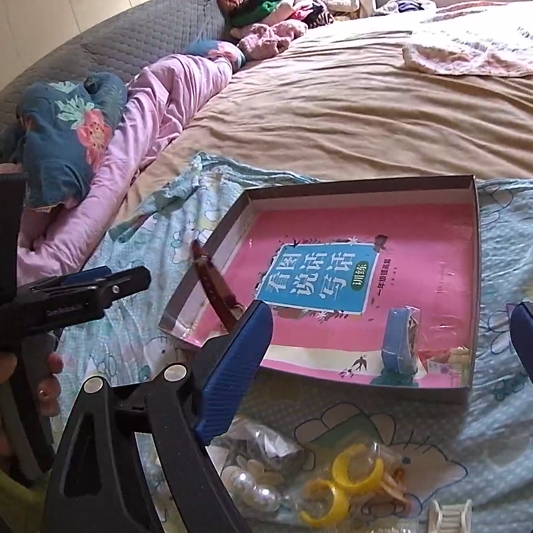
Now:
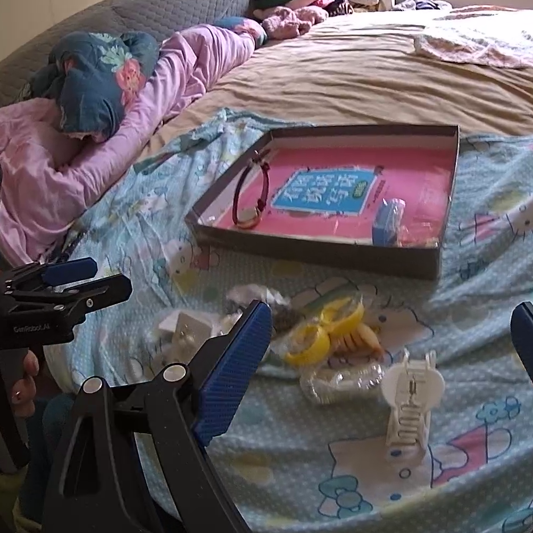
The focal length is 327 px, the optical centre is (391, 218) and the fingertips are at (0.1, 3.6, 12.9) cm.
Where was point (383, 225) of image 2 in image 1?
[395, 350]
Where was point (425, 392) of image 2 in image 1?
out of view
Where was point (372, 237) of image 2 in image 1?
[383, 360]
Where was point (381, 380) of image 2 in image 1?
out of view
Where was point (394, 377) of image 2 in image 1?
out of view
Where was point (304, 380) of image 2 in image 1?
out of view
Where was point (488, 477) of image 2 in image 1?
out of view
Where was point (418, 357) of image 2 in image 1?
[451, 501]
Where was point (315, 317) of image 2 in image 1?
[327, 466]
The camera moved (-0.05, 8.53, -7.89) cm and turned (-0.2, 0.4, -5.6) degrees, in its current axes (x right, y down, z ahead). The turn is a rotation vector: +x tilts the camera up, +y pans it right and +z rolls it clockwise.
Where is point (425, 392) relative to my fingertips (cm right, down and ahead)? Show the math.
Same point in image 1: out of view, so can't triangulate
Depth by eye ≈ 18.1 cm
Right of the camera ≈ 2.1 cm
Down from the camera ≈ 10.8 cm
From the fingertips = (right, down, depth) − fingertips = (2.1, 10.8, 18.1) − (0.1, 3.6, 12.9) = (2.0, 7.2, 5.2) cm
Would closing now pinch that exact spot? no
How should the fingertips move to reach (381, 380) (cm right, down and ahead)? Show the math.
Same point in image 1: out of view, so can't triangulate
Depth by eye ≈ 18.9 cm
Right of the camera ≈ -0.6 cm
Down from the camera ≈ 10.2 cm
From the fingertips = (right, down, depth) − fingertips = (-0.6, 10.2, 18.9) − (0.1, 3.6, 12.9) = (-0.7, 6.6, 6.0) cm
Would closing now pinch that exact spot? no
